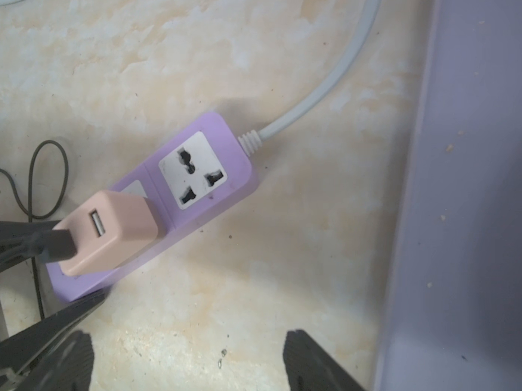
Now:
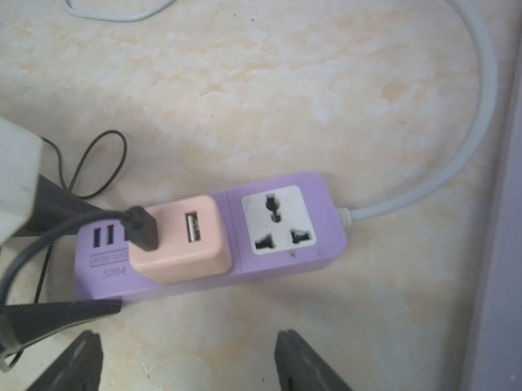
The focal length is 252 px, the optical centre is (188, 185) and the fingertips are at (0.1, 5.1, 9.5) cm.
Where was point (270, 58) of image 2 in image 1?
[180, 1]
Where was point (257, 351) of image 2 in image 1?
[218, 315]
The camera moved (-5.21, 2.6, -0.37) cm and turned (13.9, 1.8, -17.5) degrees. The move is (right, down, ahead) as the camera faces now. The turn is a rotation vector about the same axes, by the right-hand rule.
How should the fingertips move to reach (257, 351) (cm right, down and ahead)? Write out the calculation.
In image 1: (218, 315)
Lens distortion: small
Corrected for the turn = (218, 315) rotated by (-13.9, -1.8, 17.5) degrees = (157, 407)
Shift in x = 157 − 257 = -100 px
Pixels from centre = 157 − 188 = -31 px
Depth = (focal length × move right − pixels from centre × move ahead) / shift = (252 × (-5.21) − (-31) × (-0.37)) / (-100) = (-1312.92 − 11.47) / (-100) = -1324.39 / (-100) = 13.2 cm
Right of the camera ≈ 3.6 cm
Down from the camera ≈ 8.1 cm
From the fingertips = (right, down, depth) − fingertips = (3.6, 8.1, 13.2) − (0.1, 5.1, 9.5) = (3.5, 3.0, 3.7) cm
Is that point where the fingertips would close? no
